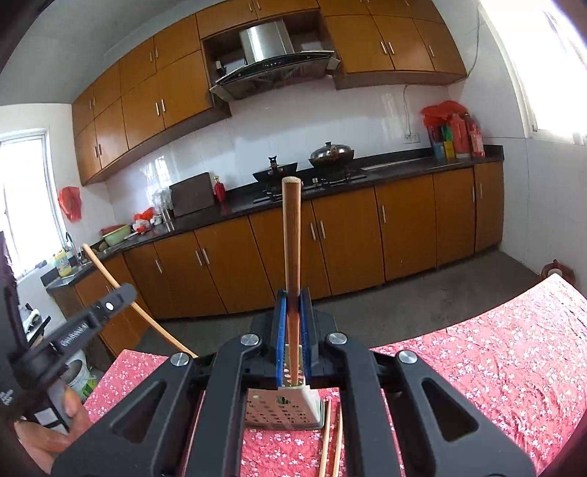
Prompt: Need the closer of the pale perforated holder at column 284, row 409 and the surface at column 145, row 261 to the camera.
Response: pale perforated holder at column 284, row 409

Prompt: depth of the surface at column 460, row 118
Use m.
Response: 1.18

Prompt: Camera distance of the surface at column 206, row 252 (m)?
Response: 1.40

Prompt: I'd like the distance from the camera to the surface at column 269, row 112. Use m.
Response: 1.61

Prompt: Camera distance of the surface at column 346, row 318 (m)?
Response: 1.32

